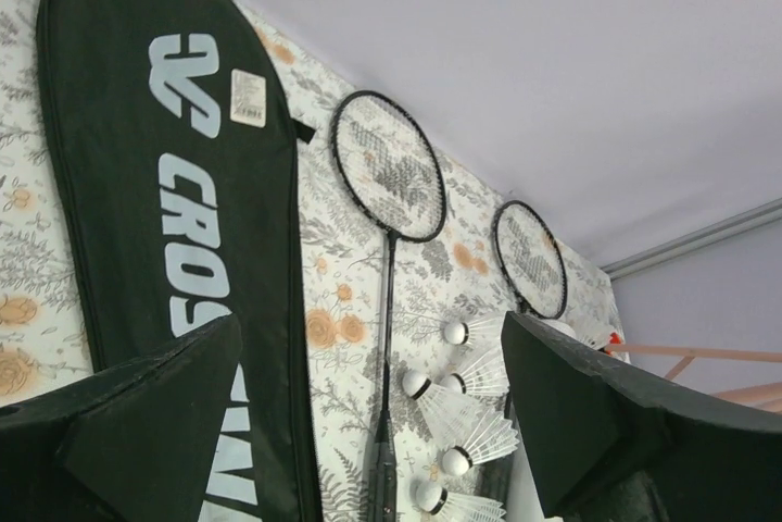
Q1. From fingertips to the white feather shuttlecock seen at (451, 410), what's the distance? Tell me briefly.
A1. It's 35.6 centimeters.

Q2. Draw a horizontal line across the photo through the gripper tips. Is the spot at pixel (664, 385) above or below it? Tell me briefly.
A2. In the photo, the spot at pixel (664, 385) is below the gripper tips.

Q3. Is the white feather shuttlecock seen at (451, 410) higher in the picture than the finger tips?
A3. No.

